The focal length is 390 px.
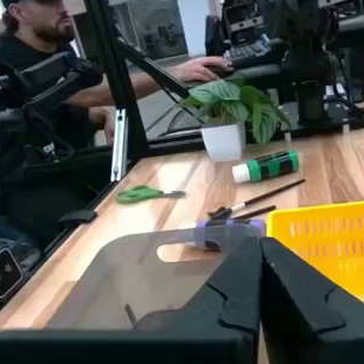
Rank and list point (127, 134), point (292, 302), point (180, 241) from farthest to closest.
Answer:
point (127, 134), point (180, 241), point (292, 302)

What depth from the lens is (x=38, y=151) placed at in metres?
0.89

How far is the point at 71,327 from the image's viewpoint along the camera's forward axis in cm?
29.6

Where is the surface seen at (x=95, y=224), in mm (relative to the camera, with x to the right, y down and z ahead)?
(-125, 63, 581)

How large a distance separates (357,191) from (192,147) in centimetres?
38.4

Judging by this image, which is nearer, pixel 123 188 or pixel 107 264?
pixel 107 264

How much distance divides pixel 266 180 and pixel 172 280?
0.28 meters

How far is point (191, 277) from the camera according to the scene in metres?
0.35

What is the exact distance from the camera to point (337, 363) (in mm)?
49

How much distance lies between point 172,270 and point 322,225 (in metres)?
0.15

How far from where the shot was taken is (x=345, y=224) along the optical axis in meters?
0.35

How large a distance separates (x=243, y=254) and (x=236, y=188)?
0.49 m

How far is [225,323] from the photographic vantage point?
6.0 centimetres

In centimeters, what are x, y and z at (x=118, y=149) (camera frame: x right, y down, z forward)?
(-12.1, -6.2, 76.2)

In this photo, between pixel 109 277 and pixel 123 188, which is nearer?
pixel 109 277

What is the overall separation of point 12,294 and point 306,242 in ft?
1.08

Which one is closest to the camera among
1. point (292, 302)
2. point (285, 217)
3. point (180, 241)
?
point (292, 302)

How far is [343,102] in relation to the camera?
0.72 m

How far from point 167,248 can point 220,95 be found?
1.103ft

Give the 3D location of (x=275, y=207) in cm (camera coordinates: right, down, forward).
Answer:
(12.3, 3.4, 49.1)

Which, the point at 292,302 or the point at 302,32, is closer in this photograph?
the point at 292,302

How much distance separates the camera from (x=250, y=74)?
0.66m

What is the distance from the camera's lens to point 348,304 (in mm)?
63
